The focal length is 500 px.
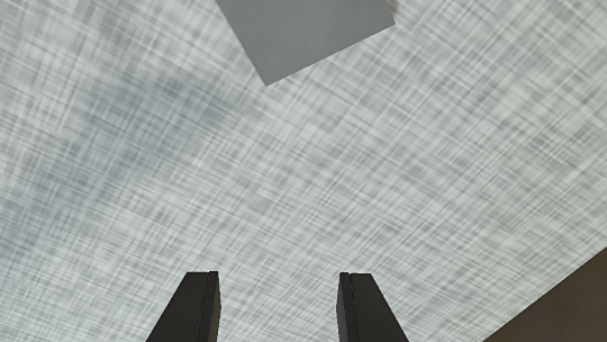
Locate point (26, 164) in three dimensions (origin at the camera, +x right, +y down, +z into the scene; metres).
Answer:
(-0.220, -0.005, 0.393)

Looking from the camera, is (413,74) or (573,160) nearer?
(413,74)

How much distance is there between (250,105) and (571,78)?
233mm

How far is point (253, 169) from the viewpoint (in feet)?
1.32

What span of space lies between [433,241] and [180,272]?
9.13 inches

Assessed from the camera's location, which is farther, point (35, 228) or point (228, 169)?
point (35, 228)

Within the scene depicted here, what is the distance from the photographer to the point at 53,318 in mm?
493

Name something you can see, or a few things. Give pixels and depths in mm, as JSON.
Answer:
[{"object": "tile", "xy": [298, 12], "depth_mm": 326}]

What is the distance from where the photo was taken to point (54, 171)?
0.40 m

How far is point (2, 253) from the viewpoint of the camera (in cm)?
44.4

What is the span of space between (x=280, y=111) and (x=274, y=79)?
32 mm

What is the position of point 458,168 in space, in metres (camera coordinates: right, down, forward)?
(0.124, -0.002, 0.410)

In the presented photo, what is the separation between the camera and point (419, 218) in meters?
0.44

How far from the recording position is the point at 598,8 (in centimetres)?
34.2

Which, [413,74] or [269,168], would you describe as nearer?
[413,74]

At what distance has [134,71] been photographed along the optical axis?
35.4 centimetres

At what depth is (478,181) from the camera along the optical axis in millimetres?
418

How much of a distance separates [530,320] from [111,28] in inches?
24.49
